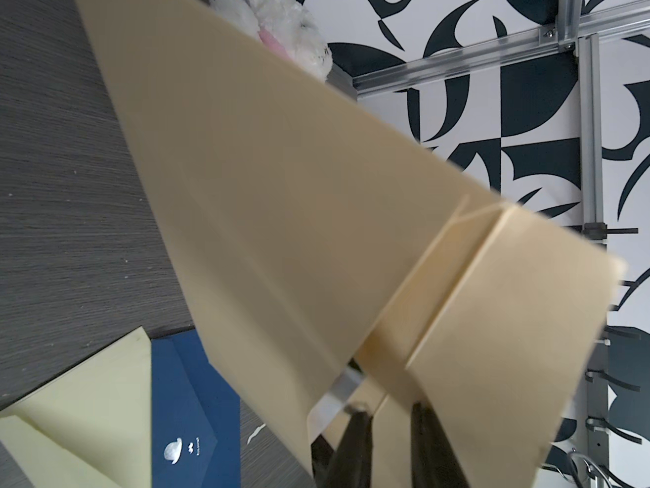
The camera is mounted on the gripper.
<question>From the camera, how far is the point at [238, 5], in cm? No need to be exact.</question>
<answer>32 centimeters</answer>
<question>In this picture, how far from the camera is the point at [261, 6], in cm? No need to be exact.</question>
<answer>39 centimeters</answer>
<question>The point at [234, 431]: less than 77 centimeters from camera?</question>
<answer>yes</answer>
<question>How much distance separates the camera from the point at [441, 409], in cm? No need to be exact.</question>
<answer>9 centimeters</answer>
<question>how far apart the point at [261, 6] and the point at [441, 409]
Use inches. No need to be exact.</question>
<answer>17 inches</answer>
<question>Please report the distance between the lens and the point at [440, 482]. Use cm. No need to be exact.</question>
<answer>6 centimeters</answer>
